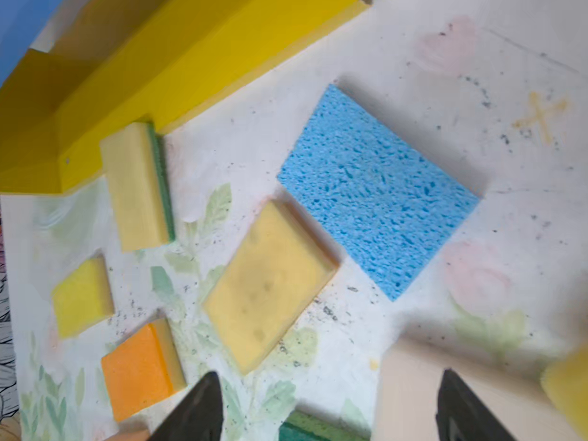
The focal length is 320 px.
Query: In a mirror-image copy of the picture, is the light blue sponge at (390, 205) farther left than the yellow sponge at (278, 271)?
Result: yes
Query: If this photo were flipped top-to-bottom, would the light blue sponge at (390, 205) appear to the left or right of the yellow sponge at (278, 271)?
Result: right
